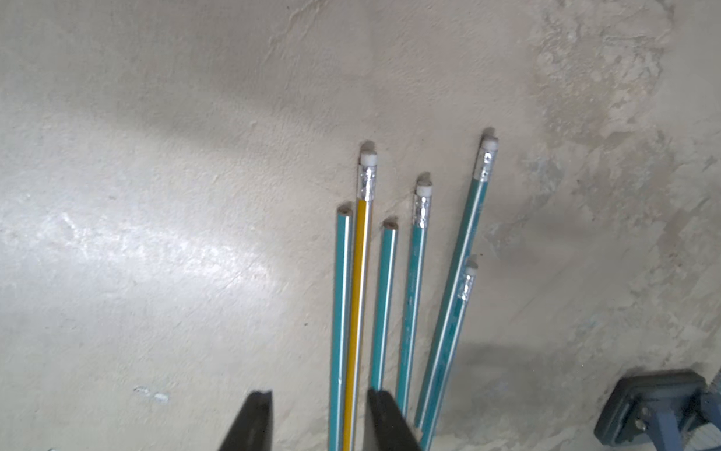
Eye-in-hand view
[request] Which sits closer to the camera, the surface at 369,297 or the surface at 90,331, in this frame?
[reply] the surface at 90,331
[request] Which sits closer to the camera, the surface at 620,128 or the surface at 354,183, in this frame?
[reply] the surface at 354,183
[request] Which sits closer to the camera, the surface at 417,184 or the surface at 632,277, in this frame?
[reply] the surface at 417,184
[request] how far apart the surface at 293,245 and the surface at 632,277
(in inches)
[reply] roughly 9.2 inches
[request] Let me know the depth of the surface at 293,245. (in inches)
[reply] roughly 6.6 inches
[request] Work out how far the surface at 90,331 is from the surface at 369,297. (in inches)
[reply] roughly 4.7 inches
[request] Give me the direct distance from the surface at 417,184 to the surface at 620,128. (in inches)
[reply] roughly 4.8 inches
